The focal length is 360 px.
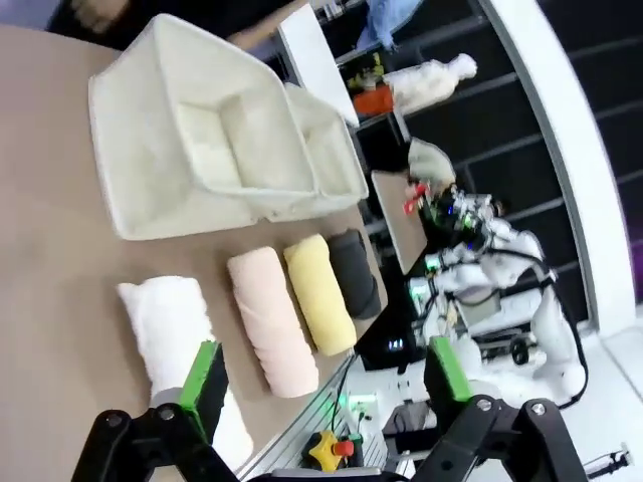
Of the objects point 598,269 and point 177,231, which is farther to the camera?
point 598,269

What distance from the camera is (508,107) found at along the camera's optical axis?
3.340 meters

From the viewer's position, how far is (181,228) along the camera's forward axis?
16.29 inches

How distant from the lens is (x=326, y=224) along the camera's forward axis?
0.873 m

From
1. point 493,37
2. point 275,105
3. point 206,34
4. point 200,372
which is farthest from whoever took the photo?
point 493,37

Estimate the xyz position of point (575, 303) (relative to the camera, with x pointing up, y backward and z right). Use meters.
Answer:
(-0.633, -3.325, 2.850)

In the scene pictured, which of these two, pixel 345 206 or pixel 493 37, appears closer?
pixel 345 206

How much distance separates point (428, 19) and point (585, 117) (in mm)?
2066

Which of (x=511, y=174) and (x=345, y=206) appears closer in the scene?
(x=345, y=206)

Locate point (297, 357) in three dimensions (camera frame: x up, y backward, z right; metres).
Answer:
(-0.153, -0.485, -0.030)

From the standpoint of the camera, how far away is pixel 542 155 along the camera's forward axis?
3.276 m

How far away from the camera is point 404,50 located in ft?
12.195

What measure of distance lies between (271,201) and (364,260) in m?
0.389

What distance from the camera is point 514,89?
128.86 inches

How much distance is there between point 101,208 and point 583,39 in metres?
4.492

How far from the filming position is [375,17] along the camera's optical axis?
1.878 m

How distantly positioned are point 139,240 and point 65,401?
0.652 ft

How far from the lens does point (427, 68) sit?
2.979 m

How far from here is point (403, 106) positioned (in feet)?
10.333

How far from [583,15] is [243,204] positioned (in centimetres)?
451.3

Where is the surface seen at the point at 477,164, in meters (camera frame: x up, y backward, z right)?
(0.889, -3.588, 1.697)

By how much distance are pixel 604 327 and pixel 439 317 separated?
247.2cm

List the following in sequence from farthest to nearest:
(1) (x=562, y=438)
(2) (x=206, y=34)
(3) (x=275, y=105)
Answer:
1. (3) (x=275, y=105)
2. (2) (x=206, y=34)
3. (1) (x=562, y=438)
